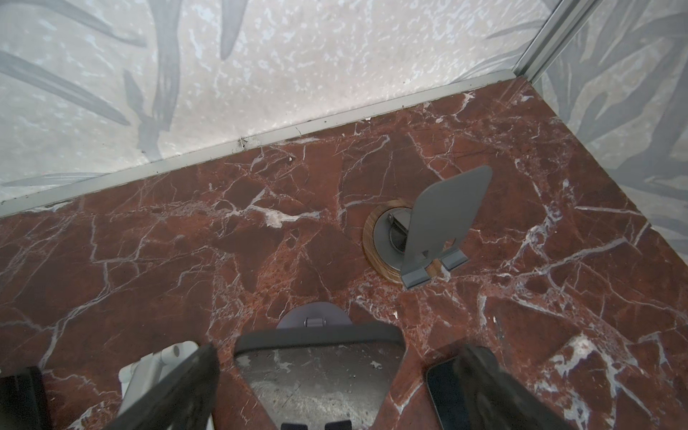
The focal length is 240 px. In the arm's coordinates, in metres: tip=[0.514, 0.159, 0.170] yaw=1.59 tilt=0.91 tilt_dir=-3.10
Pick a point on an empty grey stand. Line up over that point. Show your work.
Empty grey stand: at (439, 227)
Where the gripper would land: (332, 355)
Gap right in the image ≈ 0.084 m
Gap up in the image ≈ 0.081 m
Image right, in the arm's axes = (cos(yaw), sin(yaw)) = (cos(1.59), sin(1.59)) = (-0.019, 1.000)
Image up, in the arm's axes = (-sin(yaw), cos(yaw)) = (-1.000, -0.019)
Move = gap right × image right + gap up × image up = 0.084 × (-0.019, 1.000) + 0.081 × (-1.000, -0.019) = (-0.083, 0.082) m
Goal = tip + move = (0.514, 0.159) + (-0.083, 0.082) = (0.431, 0.241) m
Length of the move = √((-0.083)² + 0.082²) = 0.117 m
Lined up before the move (within 0.02 m)? 0.117 ≥ 0.02, so no
